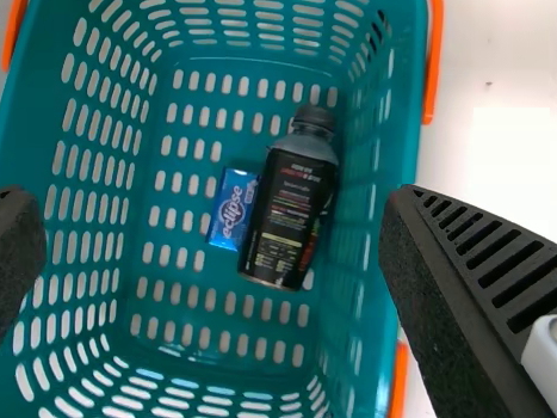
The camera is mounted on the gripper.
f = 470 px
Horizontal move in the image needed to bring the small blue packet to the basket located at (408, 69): right.
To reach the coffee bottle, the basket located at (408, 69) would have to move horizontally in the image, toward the left.
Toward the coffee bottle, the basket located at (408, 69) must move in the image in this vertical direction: down.
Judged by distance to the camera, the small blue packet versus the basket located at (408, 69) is farther.
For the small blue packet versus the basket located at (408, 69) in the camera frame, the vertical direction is down.
